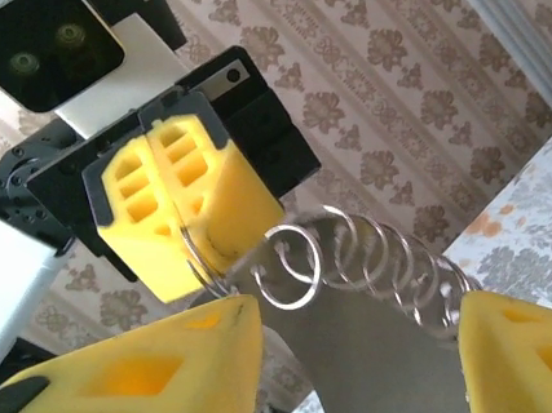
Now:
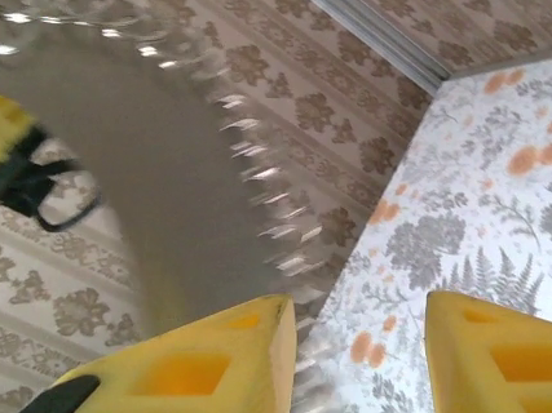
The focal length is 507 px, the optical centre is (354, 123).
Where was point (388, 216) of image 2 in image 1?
[487, 232]
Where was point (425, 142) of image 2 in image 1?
[544, 170]
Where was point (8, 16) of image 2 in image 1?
moved
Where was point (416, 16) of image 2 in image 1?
out of view
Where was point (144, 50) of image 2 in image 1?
moved
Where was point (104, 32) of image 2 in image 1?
moved
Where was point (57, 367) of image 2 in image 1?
hidden
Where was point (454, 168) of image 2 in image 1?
out of view
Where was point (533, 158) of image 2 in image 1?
out of view
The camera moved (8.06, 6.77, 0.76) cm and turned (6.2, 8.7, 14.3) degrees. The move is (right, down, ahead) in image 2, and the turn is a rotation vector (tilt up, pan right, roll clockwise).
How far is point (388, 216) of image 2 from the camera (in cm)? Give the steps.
Same point in image 1: (487, 232)
Lens distortion: small
Without the rotation = (487, 232) rotated by (-6.2, -8.7, -14.3) degrees = (440, 259)
Disparity in x = 440 - 388 = 52 px
Pixels from centre = 440 - 354 = 86 px
Depth = (focal length * move right - pixels from centre * move ahead) / disparity = (507 * 8.06 - 86 * 0.76) / 52 = (4086.42 - 65.36) / 52 = 4021.06 / 52 = 77.3 cm
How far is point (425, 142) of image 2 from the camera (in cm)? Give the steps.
Same point in image 1: (544, 170)
Lens distortion: small
Without the rotation = (544, 170) rotated by (-6.2, -8.7, -14.3) degrees = (475, 184)
Disparity in x = 475 - 425 = 50 px
Pixels from centre = 475 - 354 = 121 px
Depth = (focal length * move right - pixels from centre * move ahead) / disparity = (507 * 8.06 - 121 * 0.76) / 50 = (4086.42 - 91.96) / 50 = 3994.46 / 50 = 79.9 cm
